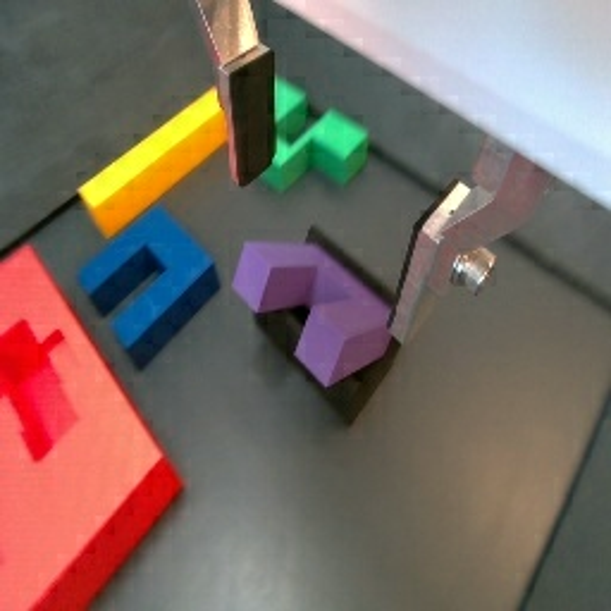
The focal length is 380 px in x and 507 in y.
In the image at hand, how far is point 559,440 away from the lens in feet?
0.973

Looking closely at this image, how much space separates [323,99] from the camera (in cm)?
50.4

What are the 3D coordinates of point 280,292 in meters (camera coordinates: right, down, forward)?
(-0.014, -0.009, 0.296)

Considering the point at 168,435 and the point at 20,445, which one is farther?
the point at 168,435

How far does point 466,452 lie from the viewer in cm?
29.7

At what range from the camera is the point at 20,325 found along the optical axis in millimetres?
316

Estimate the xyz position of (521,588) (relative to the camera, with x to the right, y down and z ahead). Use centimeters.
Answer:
(15.2, 14.4, 25.3)

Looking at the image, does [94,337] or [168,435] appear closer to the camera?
[168,435]

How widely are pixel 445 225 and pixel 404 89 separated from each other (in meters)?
0.401

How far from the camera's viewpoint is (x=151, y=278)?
1.313 feet

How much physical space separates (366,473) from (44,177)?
440 mm

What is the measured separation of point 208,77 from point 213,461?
42.4cm

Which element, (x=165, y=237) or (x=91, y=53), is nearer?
(x=165, y=237)

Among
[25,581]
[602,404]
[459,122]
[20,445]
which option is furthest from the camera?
[459,122]

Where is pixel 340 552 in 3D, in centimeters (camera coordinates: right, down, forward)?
(3.0, 13.3, 26.9)

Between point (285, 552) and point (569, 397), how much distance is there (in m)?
0.254

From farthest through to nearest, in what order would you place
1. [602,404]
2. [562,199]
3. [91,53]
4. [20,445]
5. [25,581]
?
[91,53] → [562,199] → [602,404] → [20,445] → [25,581]

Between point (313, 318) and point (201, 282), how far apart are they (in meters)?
0.154

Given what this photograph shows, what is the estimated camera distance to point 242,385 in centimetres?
33.6

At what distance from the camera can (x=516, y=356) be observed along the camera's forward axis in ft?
1.092

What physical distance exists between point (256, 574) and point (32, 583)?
5.45 inches

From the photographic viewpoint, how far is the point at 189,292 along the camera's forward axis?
35.6cm

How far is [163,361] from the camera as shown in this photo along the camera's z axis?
352 mm
